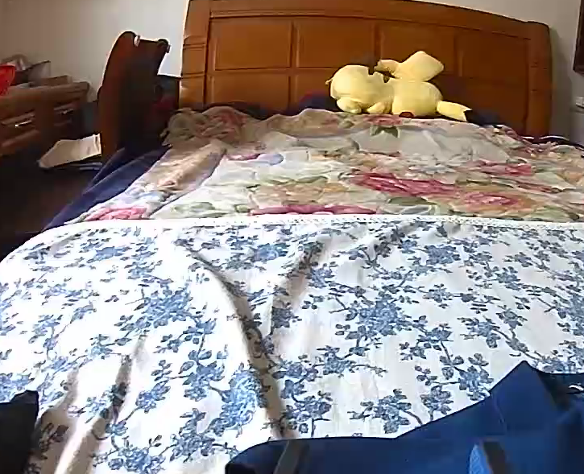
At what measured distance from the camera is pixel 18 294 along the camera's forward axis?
0.53 meters

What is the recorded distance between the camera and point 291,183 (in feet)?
3.27

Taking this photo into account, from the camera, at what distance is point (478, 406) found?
0.975 ft

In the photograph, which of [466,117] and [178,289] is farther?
[466,117]

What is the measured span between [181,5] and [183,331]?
1783mm

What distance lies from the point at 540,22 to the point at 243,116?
133.1cm

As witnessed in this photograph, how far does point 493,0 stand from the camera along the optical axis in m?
1.80

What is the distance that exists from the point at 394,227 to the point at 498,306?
0.787ft

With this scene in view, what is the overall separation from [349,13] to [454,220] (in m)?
1.35

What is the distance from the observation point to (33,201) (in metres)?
1.21

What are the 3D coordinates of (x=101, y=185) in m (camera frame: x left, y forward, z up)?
(0.406, 0.993, 0.120)

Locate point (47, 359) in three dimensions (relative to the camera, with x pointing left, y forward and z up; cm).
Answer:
(22.7, 40.0, -9.7)

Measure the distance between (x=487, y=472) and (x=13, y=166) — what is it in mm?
1630

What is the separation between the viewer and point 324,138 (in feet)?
4.88

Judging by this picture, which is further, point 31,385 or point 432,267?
point 432,267

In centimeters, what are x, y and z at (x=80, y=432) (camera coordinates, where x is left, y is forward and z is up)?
(15.3, 30.3, -12.5)

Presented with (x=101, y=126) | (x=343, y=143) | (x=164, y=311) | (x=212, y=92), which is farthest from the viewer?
(x=212, y=92)

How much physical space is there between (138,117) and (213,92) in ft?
1.68

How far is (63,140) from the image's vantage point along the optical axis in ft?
5.16

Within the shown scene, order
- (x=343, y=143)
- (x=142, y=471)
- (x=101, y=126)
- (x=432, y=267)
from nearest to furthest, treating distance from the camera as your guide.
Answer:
(x=142, y=471) → (x=432, y=267) → (x=101, y=126) → (x=343, y=143)

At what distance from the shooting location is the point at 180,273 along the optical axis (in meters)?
0.55

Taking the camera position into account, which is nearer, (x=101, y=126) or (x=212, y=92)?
(x=101, y=126)

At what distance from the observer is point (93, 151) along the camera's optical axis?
1440 millimetres
